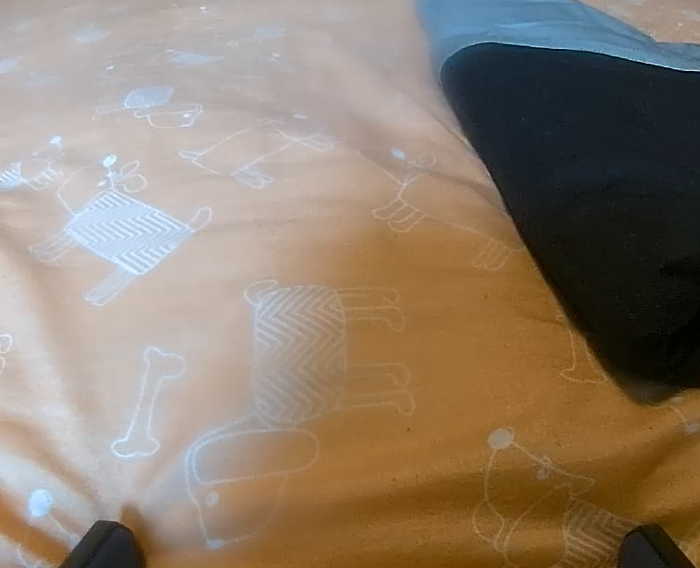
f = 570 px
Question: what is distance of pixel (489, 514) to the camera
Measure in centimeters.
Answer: 10.9

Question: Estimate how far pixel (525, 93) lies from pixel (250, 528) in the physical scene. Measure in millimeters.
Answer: 226

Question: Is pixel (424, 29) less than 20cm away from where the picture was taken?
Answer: Nope.

